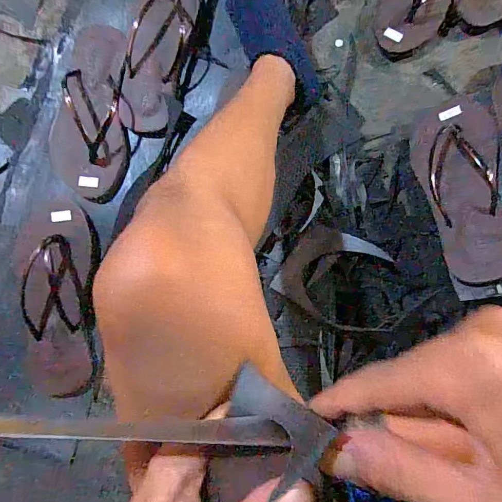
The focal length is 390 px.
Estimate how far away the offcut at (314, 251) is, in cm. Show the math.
Opposite edges: (270, 283), (387, 328)
True size: about 15.6 cm
Apparent size = sqrt((387 - 270)^2 + (328 - 283)^2) = 125 px
Distance from the camera = focal length * true size / apparent size = 390 * 15.6 / 125 = 48.7 cm
